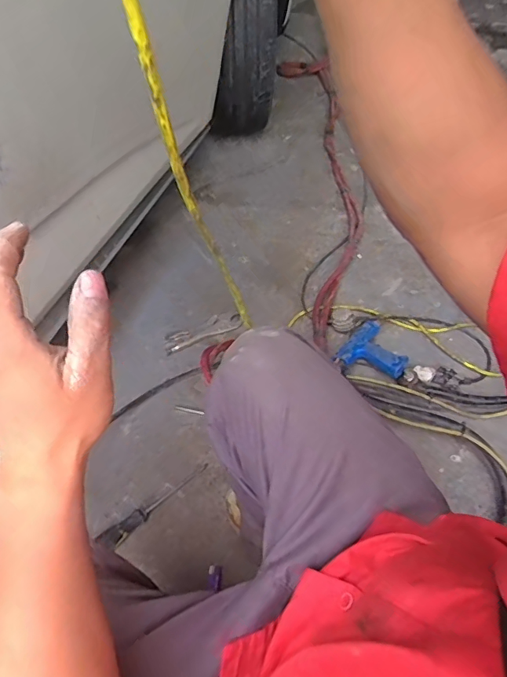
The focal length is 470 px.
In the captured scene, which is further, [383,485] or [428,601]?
[383,485]

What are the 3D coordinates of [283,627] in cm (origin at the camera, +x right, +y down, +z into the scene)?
(2.7, 26.0, 42.5)

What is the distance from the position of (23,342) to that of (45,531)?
108mm

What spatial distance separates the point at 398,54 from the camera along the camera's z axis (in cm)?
25.8

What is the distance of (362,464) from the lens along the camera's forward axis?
1.617 feet

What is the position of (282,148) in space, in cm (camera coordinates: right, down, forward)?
(9.9, -65.9, 163.0)

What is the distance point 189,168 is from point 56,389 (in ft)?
4.449

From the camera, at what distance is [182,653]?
0.398 meters

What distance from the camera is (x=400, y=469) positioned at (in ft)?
1.675

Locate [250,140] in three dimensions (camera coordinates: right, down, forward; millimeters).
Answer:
(-10, -684, 1631)

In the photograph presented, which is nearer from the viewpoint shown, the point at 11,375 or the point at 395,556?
the point at 11,375

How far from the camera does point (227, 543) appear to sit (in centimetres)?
88.2

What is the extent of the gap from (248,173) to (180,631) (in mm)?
1399

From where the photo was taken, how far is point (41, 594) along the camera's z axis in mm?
261

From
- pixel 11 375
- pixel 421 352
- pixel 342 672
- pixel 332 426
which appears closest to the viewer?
pixel 11 375

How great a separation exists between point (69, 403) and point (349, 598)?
298 millimetres

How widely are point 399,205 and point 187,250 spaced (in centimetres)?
99.1

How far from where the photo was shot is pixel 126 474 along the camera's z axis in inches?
37.09

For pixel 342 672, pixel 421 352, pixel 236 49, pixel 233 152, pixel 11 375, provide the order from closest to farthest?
pixel 11 375 → pixel 342 672 → pixel 421 352 → pixel 236 49 → pixel 233 152

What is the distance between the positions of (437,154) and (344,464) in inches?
12.41

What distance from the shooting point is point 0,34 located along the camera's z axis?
20.85 inches

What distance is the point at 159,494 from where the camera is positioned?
35.88 inches

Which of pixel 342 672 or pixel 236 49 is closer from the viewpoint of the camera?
pixel 342 672
